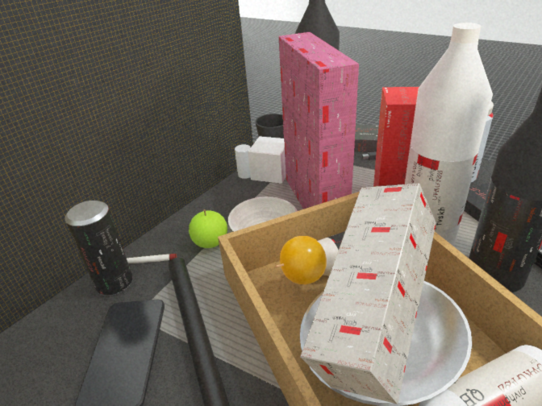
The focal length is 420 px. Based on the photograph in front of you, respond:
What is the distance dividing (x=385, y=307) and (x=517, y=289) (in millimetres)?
301

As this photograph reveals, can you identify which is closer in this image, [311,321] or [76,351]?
[311,321]

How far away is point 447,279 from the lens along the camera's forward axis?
1.755ft

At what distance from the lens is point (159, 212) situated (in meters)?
1.008

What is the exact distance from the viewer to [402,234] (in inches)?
15.74

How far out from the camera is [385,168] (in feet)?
2.163

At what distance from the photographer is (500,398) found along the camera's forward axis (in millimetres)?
370

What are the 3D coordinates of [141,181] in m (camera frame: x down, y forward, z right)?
(-0.048, 0.935, -0.289)

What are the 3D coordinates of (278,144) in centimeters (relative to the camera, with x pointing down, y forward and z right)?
(-11.2, 80.1, 1.5)

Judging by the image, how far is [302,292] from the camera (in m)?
0.571

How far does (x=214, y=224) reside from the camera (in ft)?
2.083

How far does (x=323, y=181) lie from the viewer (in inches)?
24.06

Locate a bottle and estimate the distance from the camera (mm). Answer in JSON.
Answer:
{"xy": [528, 179], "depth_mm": 454}

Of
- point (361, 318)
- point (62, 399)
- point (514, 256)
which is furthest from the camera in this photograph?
point (514, 256)

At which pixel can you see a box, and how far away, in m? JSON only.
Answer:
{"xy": [373, 294], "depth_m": 0.370}

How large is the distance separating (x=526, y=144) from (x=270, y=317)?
13.21 inches

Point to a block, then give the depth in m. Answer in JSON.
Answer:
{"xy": [267, 160], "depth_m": 0.785}

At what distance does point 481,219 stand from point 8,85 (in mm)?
727

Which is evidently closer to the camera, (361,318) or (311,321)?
(361,318)

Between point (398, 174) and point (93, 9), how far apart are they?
1.957ft

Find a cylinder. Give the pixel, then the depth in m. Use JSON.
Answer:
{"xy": [243, 161], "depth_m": 0.810}
